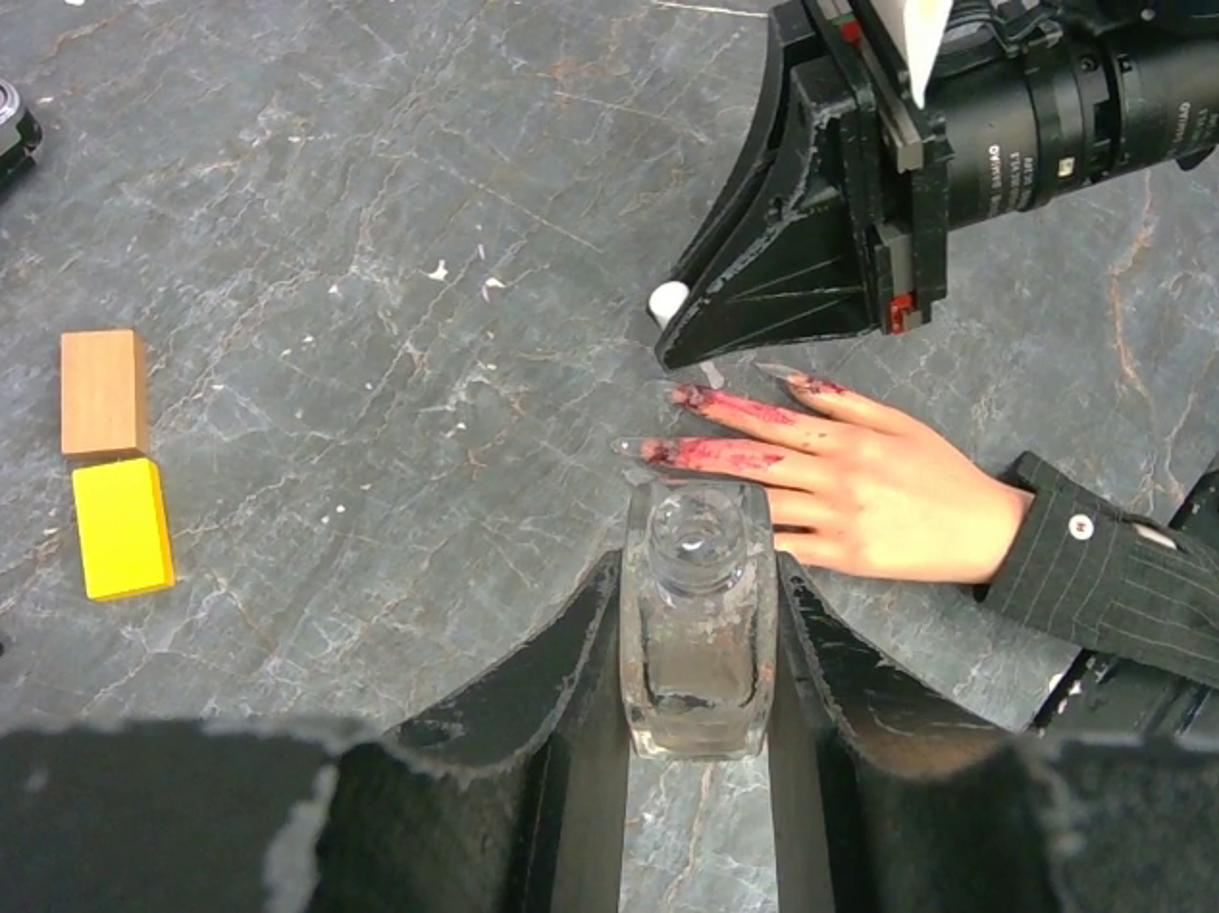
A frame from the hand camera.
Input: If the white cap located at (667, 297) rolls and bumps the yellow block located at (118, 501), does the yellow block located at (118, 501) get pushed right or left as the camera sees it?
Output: Left.
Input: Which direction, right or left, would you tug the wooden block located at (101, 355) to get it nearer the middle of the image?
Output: Right.
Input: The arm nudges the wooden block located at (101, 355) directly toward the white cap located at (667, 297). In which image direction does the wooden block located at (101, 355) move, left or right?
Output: Right.
